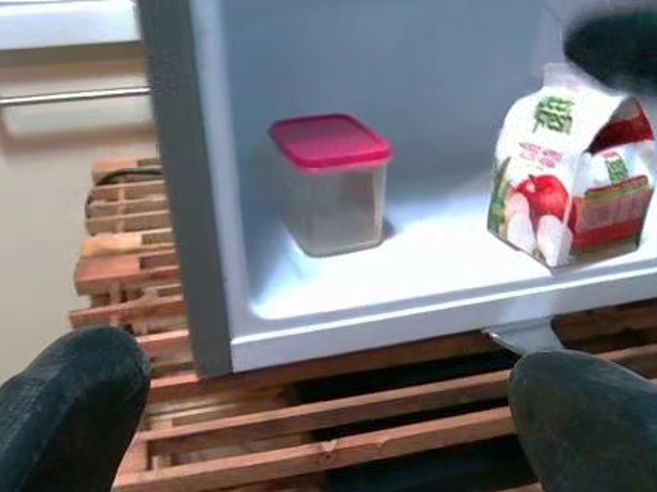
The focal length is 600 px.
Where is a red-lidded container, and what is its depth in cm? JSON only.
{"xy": [329, 182], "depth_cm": 35.8}
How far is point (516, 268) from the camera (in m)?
0.365
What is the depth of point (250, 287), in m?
0.341
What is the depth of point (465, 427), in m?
0.314
